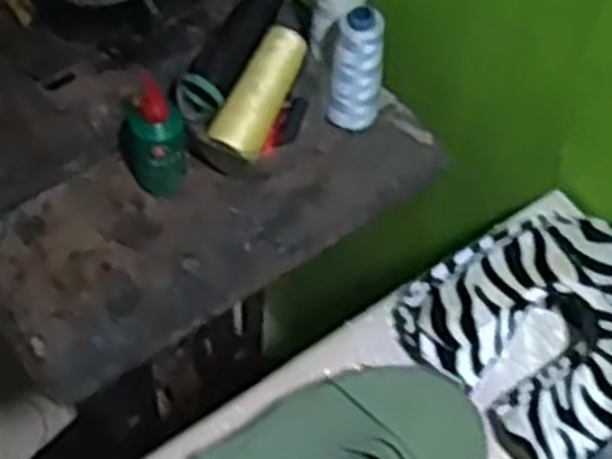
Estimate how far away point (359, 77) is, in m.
0.797
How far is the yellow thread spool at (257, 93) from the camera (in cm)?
81.9
